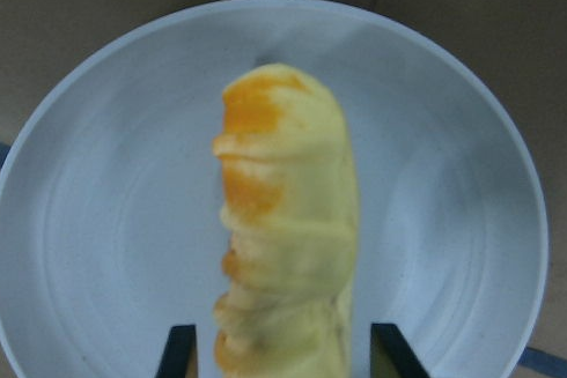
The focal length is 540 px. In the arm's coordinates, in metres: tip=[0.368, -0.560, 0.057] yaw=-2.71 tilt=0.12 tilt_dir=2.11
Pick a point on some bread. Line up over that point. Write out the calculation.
Bread: pixel (282, 145)
Where the gripper would land: (282, 353)
Error right in the picture: about 0.001 m
Error up in the picture: about 0.062 m
Picture right, in the arm's axes = (cos(yaw), sin(yaw)) = (cos(-2.71), sin(-2.71)) = (-0.908, -0.418)
Picture up, in the arm's axes = (-sin(yaw), cos(yaw)) = (0.418, -0.908)
Move = error right * picture right + error up * picture up = 0.001 * (-0.908, -0.418) + 0.062 * (0.418, -0.908) = (0.025, -0.057) m
Target = tip + move = (0.368, -0.560) + (0.025, -0.057) = (0.393, -0.617) m
Length of the move = sqrt(0.025^2 + (-0.057)^2) = 0.062 m
Lined up before moving (within 0.02 m)? 0.062 >= 0.02, so no
